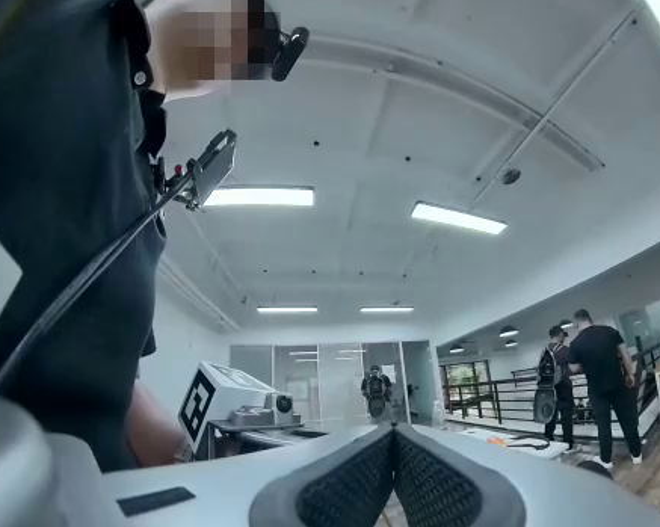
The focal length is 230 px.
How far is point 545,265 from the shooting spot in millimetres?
2437

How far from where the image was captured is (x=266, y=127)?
2.349 meters

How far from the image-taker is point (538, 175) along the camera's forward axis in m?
2.216

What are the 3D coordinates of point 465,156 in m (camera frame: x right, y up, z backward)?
(1.512, 1.355, -2.350)

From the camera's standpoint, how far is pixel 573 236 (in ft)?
6.621

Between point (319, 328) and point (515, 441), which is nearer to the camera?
point (515, 441)

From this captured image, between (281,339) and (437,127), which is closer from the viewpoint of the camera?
(437,127)

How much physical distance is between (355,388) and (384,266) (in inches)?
113.47

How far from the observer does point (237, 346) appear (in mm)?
5243

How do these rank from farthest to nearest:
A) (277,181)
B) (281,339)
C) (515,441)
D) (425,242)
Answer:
(281,339) > (425,242) > (277,181) > (515,441)

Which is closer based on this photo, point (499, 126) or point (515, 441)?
point (515, 441)

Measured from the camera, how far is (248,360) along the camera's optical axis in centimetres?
509.4

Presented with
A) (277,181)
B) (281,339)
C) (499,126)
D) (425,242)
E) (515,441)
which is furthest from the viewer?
(281,339)

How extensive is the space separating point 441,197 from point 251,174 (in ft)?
8.207

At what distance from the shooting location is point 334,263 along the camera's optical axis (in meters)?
4.633

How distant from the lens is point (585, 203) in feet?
6.039

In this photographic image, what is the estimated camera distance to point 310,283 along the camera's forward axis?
534.4 cm

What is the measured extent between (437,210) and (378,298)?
3855mm

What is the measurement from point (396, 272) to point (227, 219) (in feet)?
11.123

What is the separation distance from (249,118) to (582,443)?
17.573 ft

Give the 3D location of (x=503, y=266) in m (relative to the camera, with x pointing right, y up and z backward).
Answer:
(3.058, 0.067, -3.344)

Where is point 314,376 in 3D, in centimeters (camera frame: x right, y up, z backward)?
(-44.1, -255.1, -490.3)

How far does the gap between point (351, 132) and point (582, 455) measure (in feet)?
14.445
